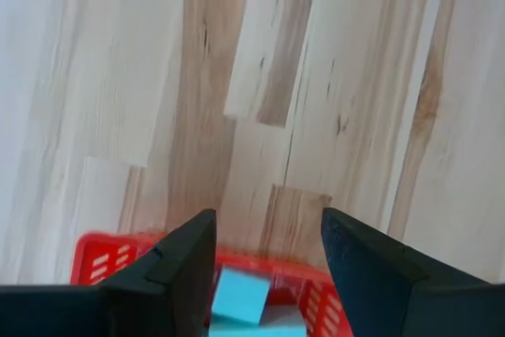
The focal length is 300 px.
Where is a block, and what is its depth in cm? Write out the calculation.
Location: (241, 288)
Edge pixels: (216, 290), (264, 302)
Span in pixels = sqrt((264 - 216)^2 + (302 - 290)^2) = 49 px
Actual span: about 3.0 cm
Depth = focal length * actual span / span in pixels = 300 * 3.0 / 49 = 18.4 cm
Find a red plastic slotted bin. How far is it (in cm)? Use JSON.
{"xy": [107, 252], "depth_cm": 17.3}
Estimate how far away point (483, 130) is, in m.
0.21
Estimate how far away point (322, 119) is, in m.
0.21
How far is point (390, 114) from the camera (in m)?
0.21
